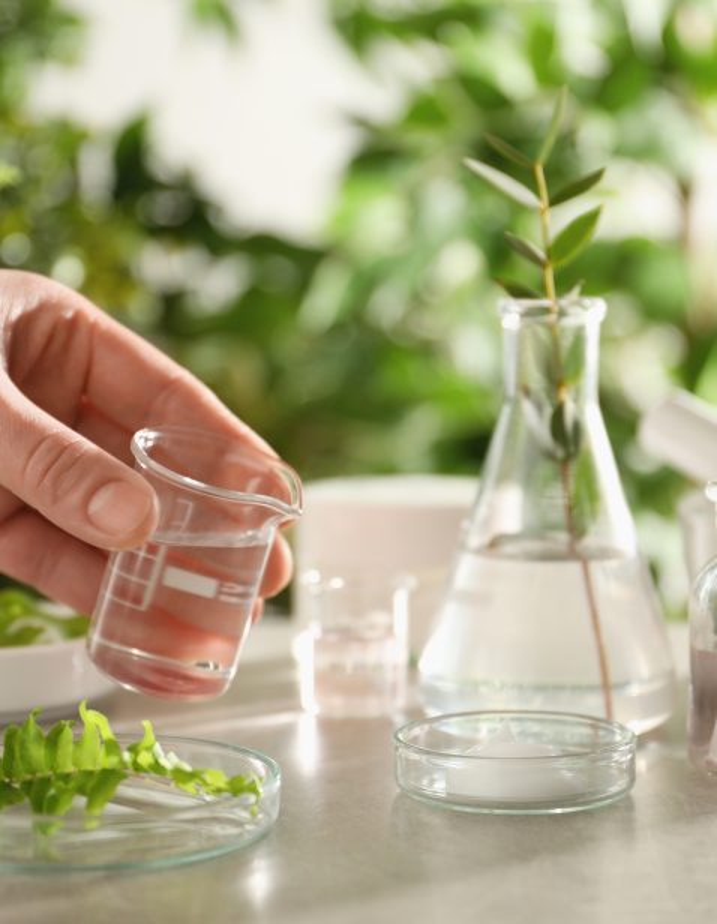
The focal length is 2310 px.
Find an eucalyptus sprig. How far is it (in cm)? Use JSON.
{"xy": [560, 377], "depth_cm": 60.4}
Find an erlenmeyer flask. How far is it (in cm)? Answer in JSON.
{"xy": [551, 548], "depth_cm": 60.0}
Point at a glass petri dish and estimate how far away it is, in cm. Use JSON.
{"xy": [515, 762], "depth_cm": 53.3}
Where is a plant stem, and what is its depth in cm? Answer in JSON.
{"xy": [564, 462], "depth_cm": 60.3}
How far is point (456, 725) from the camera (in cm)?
57.5
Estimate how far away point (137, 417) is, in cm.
69.1
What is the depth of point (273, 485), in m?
0.601
